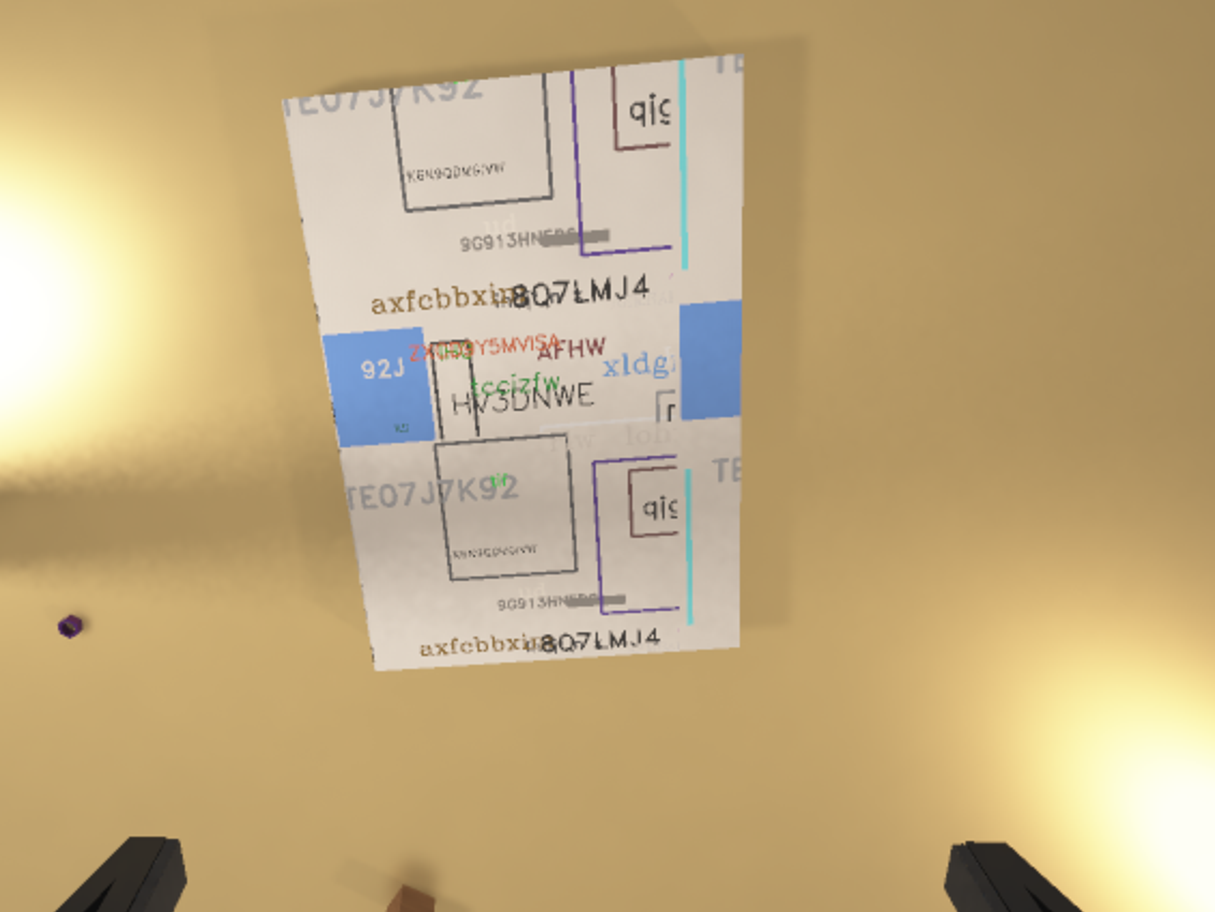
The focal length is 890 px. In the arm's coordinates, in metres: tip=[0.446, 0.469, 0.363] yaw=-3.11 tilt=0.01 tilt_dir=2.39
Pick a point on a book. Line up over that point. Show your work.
Book: pixel (534, 355)
Spot straight below the gripper: (532, 364)
Offset right in the picture ≈ 0.001 m
Offset up in the picture ≈ 0.003 m
Picture right, in the arm's axes = (cos(yaw), sin(yaw)) = (cos(-3.11), sin(-3.11)) = (-1.000, -0.032)
Picture up, in the arm's axes = (-sin(yaw), cos(yaw)) = (0.032, -1.000)
Move = offset right × picture right + offset up × picture up = 0.001 × (-1.000, -0.032) + 0.003 × (0.032, -1.000) = (-0.001, -0.003) m
Target = tip + move = (0.446, 0.469) + (-0.001, -0.003) = (0.445, 0.466) m
Distance to move = √((-0.001)² + (-0.003)²) = 0.003 m
Lined up before the move (within 0.02 m)? 0.003 < 0.02, so yes
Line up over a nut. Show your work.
Nut: pixel (65, 629)
Spot straight below the gripper: (532, 364)
Offset right in the picture ≈ -0.230 m
Offset up in the picture ≈ -0.134 m
Picture right, in the arm's axes = (cos(yaw), sin(yaw)) = (cos(-3.11), sin(-3.11)) = (-1.000, -0.032)
Picture up, in the arm's axes = (-sin(yaw), cos(yaw)) = (0.032, -1.000)
Move = offset right × picture right + offset up × picture up = -0.230 × (-1.000, -0.032) + (-0.134) × (0.032, -1.000) = (0.226, 0.141) m
Target = tip + move = (0.446, 0.469) + (0.226, 0.141) = (0.672, 0.610) m
Distance to move = √(0.226² + 0.141²) = 0.266 m
Lined up before the move (within 0.02 m)? 0.266 ≥ 0.02, so no
